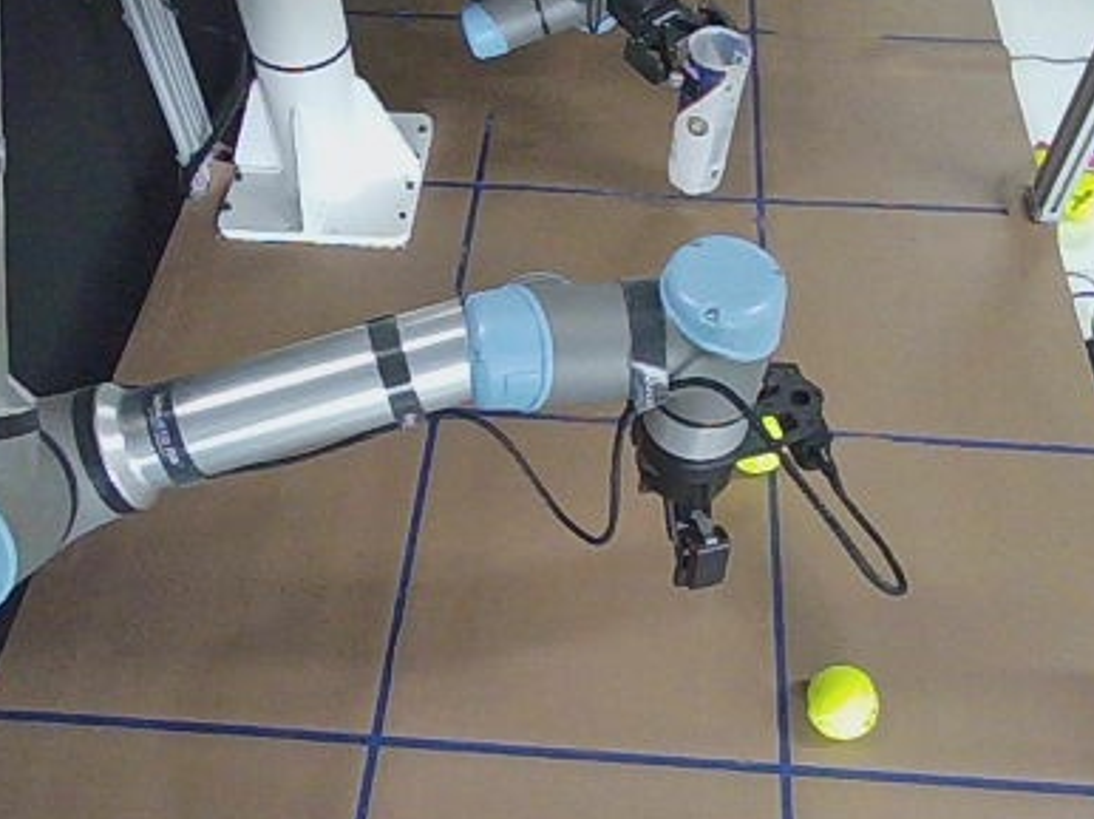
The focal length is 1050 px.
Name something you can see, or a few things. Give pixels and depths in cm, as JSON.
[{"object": "spare tennis ball on desk", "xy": [1089, 194], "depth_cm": 154.9}]
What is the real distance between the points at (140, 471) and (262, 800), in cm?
41.0
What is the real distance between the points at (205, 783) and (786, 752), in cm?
55.7
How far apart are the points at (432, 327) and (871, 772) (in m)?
0.61
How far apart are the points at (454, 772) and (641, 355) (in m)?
0.55
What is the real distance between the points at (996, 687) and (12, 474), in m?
0.90
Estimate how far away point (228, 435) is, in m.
0.73
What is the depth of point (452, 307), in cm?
75.0
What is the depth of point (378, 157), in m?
1.45
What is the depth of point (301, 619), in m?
1.10
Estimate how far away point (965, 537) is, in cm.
115.5
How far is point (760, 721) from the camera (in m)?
1.03
